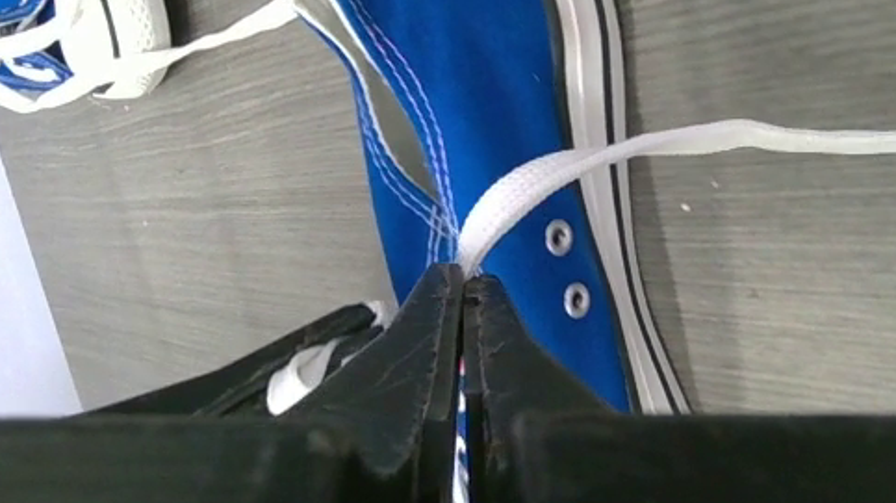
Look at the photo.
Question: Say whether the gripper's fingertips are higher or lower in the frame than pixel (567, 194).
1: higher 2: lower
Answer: 2

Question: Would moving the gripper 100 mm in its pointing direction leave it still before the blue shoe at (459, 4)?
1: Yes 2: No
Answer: 2

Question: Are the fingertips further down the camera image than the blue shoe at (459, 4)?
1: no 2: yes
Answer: 2

